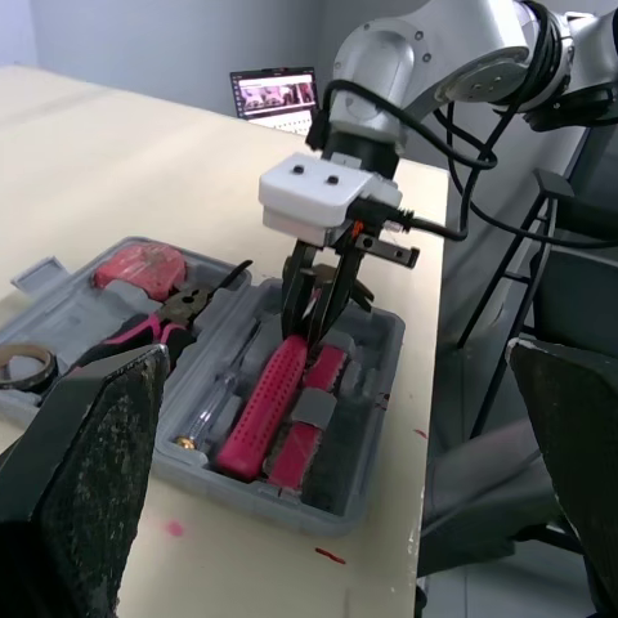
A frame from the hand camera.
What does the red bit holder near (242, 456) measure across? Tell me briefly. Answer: Just about 2.1cm.
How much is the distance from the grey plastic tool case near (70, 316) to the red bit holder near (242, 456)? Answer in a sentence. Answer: They're about 16.6cm apart.
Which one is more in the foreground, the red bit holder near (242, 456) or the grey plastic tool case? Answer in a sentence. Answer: The red bit holder is the nearer one.
